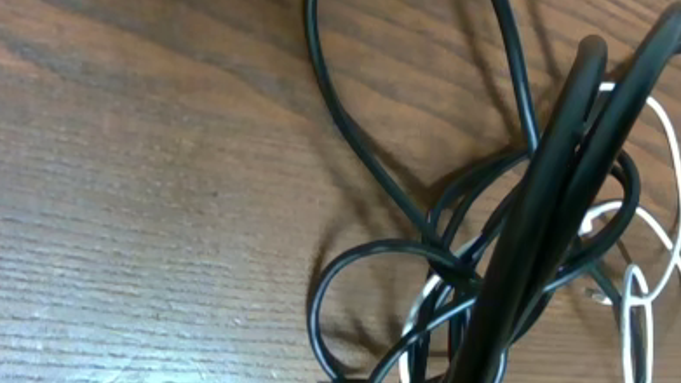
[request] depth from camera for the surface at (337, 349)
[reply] around 226mm
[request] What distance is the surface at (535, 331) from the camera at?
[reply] around 254mm
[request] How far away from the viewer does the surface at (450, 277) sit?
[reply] around 210mm
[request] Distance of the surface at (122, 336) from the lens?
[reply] around 202mm
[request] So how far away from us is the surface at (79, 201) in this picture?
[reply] around 195mm
